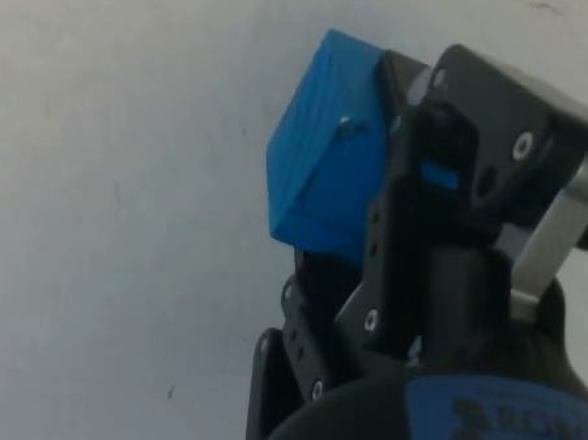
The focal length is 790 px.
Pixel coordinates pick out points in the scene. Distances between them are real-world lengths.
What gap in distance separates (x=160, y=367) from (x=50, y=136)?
7.28 inches

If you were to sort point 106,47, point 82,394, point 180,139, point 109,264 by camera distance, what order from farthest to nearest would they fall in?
1. point 82,394
2. point 109,264
3. point 180,139
4. point 106,47

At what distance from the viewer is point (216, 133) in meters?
0.400

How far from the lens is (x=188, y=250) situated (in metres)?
0.452

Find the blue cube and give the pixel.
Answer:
[332,154]

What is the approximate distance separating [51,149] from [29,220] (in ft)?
0.177

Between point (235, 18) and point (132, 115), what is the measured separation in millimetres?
75

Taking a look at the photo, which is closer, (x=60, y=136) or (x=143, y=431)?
(x=60, y=136)

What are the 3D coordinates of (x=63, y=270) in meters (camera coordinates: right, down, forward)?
(-0.137, 0.030, 0.468)

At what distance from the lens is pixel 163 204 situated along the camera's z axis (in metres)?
0.431

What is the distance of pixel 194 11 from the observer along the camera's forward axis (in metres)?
0.359

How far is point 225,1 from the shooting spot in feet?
1.167

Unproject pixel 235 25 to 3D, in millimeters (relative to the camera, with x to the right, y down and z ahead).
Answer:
(-26, -87, 363)

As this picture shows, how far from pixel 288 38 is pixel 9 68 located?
13.4cm

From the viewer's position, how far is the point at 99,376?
1.743 ft

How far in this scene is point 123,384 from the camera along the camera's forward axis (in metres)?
0.535

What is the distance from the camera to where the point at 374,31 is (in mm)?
362

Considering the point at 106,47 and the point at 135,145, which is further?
the point at 135,145
